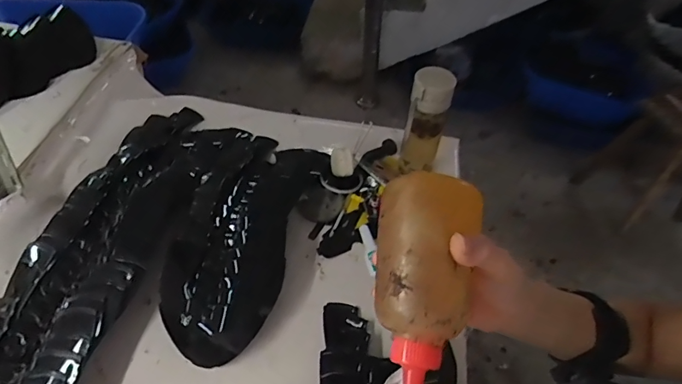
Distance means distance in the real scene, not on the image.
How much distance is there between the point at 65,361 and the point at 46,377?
0.02 m

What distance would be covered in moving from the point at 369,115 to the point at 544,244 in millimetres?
927

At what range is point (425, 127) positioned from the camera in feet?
2.48

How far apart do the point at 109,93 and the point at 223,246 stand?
0.46m

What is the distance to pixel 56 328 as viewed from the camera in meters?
0.55

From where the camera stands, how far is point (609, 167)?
5.354 ft

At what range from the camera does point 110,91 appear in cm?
86.1

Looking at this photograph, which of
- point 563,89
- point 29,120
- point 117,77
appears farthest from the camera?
point 563,89

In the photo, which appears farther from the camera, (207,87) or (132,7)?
(207,87)

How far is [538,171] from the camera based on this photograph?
1.66 m

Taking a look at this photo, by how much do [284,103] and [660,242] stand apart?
63.28 inches

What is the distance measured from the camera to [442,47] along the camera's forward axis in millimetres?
1779

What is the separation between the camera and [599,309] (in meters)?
0.36

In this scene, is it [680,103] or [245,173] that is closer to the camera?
[245,173]

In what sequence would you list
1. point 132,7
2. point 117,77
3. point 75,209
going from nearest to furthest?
point 75,209 < point 117,77 < point 132,7

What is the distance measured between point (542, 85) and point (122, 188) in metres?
1.34

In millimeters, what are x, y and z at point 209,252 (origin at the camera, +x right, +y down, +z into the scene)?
(-196, 91, 632)

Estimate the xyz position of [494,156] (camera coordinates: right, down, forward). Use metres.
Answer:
(0.614, -0.141, 1.700)

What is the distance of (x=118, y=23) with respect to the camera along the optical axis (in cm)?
131.3

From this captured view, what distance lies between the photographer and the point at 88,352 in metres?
0.54

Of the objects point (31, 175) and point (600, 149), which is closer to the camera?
point (31, 175)

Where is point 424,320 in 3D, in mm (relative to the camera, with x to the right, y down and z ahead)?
(47, 72, 238)

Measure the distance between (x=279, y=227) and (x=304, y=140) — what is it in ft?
0.87
